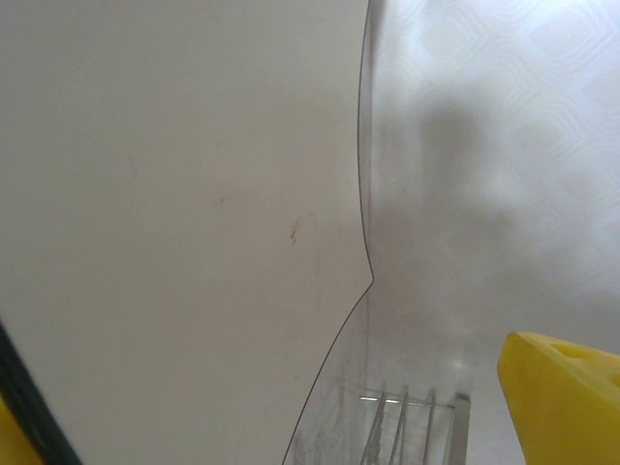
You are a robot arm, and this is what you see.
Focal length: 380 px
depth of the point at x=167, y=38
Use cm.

10.7 cm

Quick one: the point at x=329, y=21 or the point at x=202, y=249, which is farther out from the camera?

The point at x=329, y=21

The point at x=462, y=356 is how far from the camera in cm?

37.7 cm

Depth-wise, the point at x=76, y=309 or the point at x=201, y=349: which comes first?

The point at x=76, y=309

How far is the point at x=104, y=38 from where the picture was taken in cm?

9.0 cm

